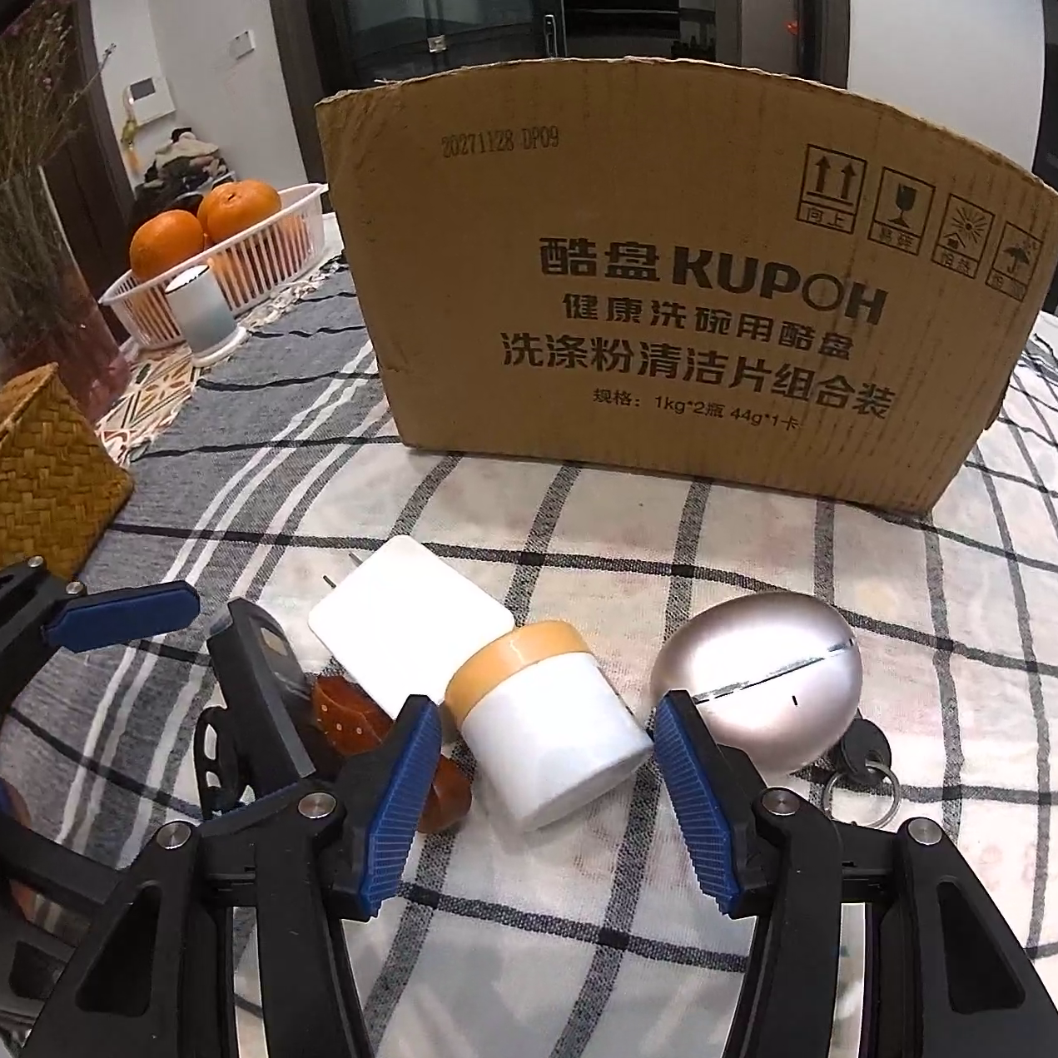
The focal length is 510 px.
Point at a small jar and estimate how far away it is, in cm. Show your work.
Position in the image: (535, 707)
Edge pixels: (477, 761), (607, 681)
Size in the image = sqrt((607 - 477)**2 + (761 - 681)**2) = 153 px
Actual size ~ 3.6 cm
Depth = focal length * actual size / size in the image = 510 * 3.6 / 153 = 12.0 cm
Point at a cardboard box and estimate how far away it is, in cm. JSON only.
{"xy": [651, 265], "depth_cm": 12.3}
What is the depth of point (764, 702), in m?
0.117
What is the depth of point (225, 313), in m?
0.298
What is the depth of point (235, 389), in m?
0.272
